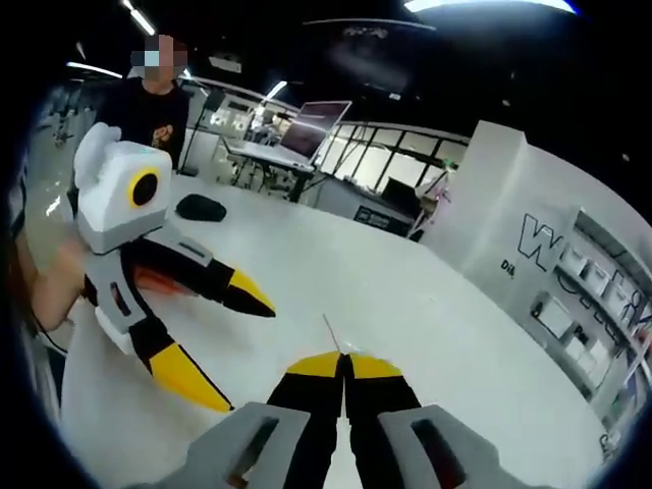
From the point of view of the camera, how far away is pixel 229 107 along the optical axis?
3.58m

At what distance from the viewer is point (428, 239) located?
2.58 metres

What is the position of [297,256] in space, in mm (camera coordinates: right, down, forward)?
(-69, 5, 399)

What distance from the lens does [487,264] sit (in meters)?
2.07

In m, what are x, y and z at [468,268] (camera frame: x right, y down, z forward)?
(1.600, 0.179, 2.229)

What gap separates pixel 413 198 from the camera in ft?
8.96

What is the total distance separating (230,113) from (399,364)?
5.31 metres

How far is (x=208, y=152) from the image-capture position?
2845 millimetres

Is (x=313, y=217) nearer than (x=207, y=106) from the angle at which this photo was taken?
Yes

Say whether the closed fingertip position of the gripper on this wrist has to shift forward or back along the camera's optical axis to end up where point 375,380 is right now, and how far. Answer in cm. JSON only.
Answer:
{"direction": "back", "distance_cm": 5.0}

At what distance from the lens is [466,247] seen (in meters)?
2.27

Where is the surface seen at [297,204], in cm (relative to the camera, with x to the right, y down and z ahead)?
(-13.7, -18.3, 77.3)

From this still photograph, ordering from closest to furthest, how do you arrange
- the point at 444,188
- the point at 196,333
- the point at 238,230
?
1. the point at 196,333
2. the point at 238,230
3. the point at 444,188

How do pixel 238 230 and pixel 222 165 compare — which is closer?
pixel 238 230

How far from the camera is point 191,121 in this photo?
271.6cm

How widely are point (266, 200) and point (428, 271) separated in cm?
59.8

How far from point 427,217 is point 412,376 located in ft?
8.62

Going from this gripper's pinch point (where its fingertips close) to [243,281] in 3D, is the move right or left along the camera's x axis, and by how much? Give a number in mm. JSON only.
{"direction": "left", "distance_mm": 96}

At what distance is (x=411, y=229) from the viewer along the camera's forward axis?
8.467 feet

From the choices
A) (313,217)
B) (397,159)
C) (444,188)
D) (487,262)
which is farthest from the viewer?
(397,159)

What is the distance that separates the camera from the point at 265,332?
0.679 ft

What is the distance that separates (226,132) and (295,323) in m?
5.04

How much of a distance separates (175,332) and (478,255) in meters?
2.73

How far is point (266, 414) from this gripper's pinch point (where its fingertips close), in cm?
8.5

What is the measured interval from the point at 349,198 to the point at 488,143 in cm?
207.5

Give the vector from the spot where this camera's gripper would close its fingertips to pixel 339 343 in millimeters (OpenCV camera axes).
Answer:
(-6, 52, 112)

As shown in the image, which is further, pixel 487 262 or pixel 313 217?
pixel 487 262
